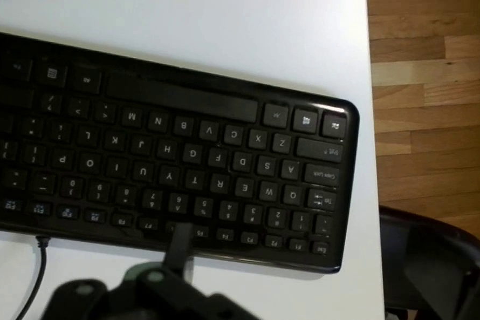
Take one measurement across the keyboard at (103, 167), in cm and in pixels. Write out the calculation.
Real size ≈ 13.7 cm
Opposite edges: (93, 241), (119, 56)
Size in the image = √((119 − 93)² + (241 − 56)²) = 187 px
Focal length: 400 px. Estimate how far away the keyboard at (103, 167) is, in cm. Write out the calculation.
Depth = focal length × real size ÷ size in the image = 400 × 13.7 ÷ 187 = 29.3 cm
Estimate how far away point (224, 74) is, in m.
0.313
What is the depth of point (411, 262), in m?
0.155
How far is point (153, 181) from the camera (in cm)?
29.2
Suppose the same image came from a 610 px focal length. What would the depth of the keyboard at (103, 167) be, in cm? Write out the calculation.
Depth = focal length × real size ÷ size in the image = 610 × 13.7 ÷ 187 = 44.7 cm
